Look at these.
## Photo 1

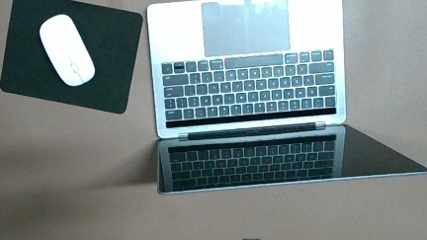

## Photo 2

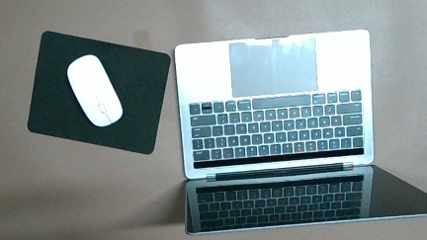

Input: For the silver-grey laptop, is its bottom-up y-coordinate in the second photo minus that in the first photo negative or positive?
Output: Negative
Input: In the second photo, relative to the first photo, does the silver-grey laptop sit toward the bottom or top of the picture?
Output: Bottom
